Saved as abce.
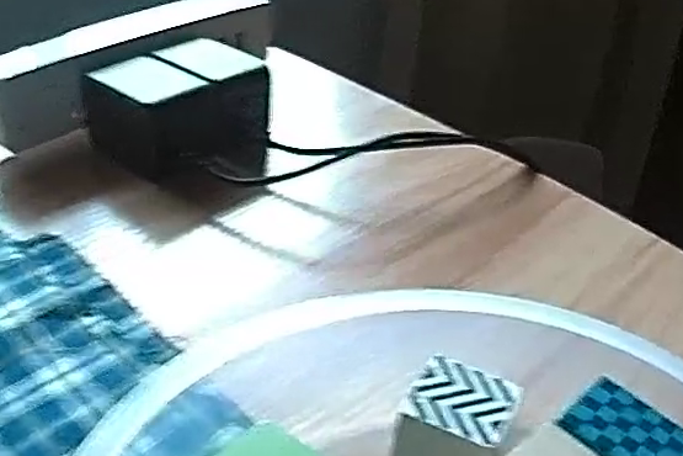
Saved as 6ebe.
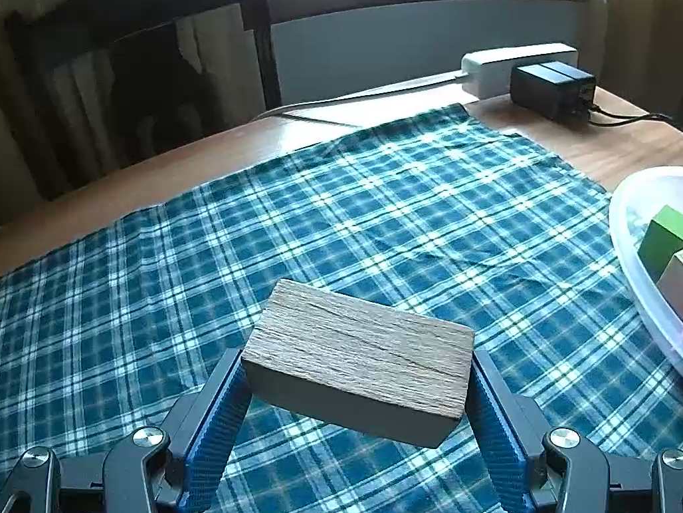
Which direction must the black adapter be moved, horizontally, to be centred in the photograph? left
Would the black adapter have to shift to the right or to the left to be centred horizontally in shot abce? right
